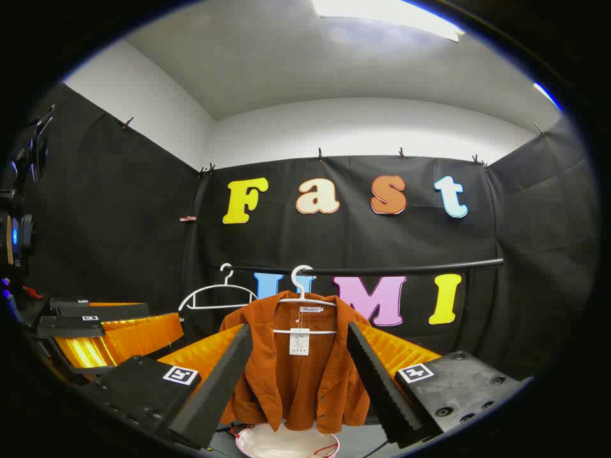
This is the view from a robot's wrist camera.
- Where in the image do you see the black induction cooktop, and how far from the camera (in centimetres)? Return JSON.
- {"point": null, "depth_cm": null}
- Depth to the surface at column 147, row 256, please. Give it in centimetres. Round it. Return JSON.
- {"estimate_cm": 79}
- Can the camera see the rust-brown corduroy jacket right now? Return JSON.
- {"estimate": true}
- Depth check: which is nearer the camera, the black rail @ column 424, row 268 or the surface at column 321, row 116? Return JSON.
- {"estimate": "black rail @ column 424, row 268"}
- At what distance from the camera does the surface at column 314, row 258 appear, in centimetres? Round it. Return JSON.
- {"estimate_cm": 96}
